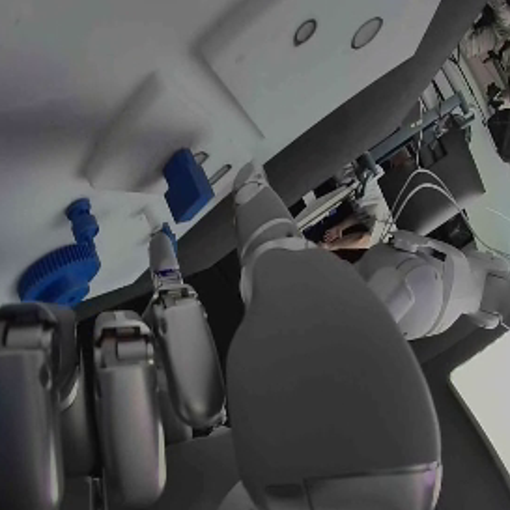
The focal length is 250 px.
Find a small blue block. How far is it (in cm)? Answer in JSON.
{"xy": [185, 182], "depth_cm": 11.6}
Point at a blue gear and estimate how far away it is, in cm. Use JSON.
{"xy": [60, 260], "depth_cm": 13.1}
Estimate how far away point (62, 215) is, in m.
0.112
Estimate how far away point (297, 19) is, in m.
0.076
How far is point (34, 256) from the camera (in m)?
0.121
